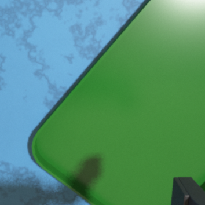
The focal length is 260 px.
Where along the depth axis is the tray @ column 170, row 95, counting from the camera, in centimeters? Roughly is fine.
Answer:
23 cm, roughly.
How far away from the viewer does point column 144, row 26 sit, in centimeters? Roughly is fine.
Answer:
Close to 21 cm.
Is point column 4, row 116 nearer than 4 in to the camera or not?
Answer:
no
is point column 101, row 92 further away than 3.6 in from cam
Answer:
yes
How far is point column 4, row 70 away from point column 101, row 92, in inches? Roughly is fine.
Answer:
It's about 3 in.
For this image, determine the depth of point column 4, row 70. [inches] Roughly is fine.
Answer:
It's roughly 8 in from the lens.
